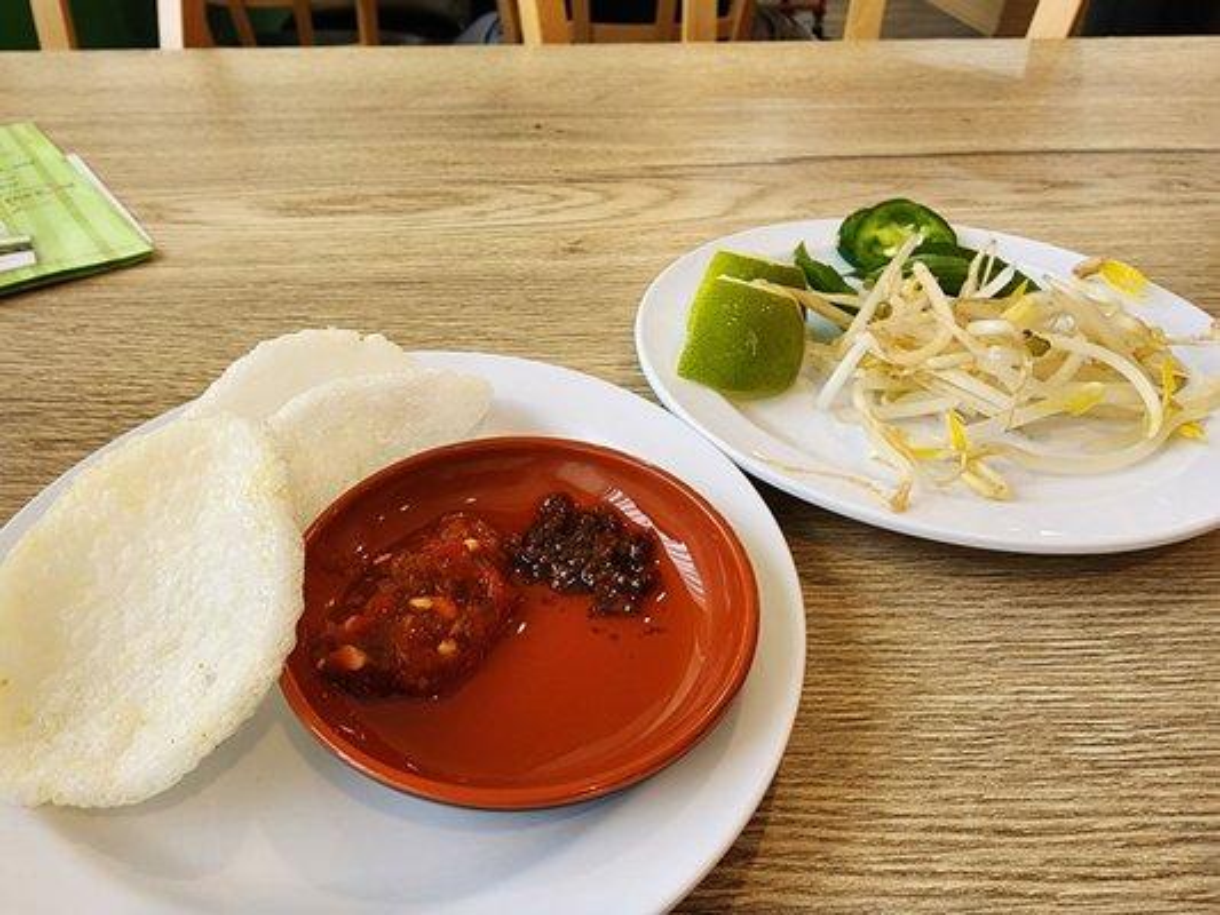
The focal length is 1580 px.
What's the depth of the red sauce dish at (552, 639) in this frame?
[1] 163 mm [2] 719 mm [3] 1508 mm [4] 343 mm
=> 4
What is the depth value of the green chili pepper at (893, 232)?
[1] 769 mm [2] 494 mm
=> 2
What's the 3D distance the lime wedge at (742, 339) to the red sauce dish at (552, 639)?
[1] 245 mm [2] 116 mm [3] 517 mm
=> 2
Is the black bean sauce at (587, 554) more distant from the camera than 900 mm?
[1] No [2] Yes
=> 1
For the spot at (154, 138) and the lime wedge at (742, 339), which is farther from the camera?
[1] the spot at (154, 138) [2] the lime wedge at (742, 339)
=> 1
